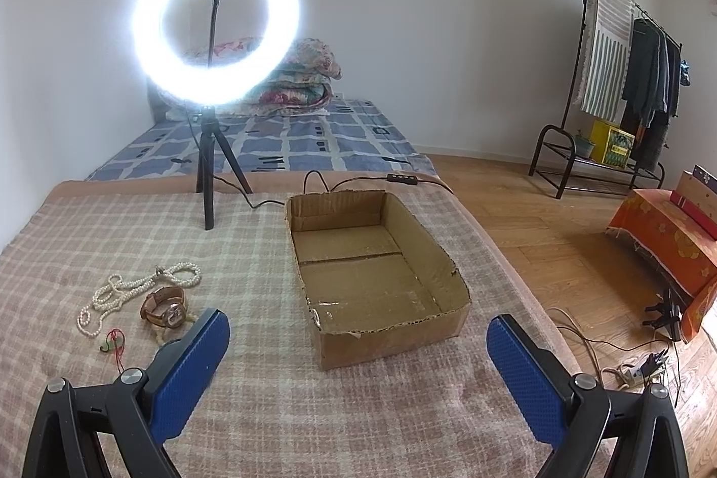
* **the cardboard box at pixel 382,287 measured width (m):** 0.185
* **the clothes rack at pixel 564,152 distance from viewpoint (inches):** 62.5
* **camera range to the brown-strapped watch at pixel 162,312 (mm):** 316
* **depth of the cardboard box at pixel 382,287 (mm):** 394
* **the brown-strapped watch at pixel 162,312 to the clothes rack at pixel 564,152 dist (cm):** 206.3
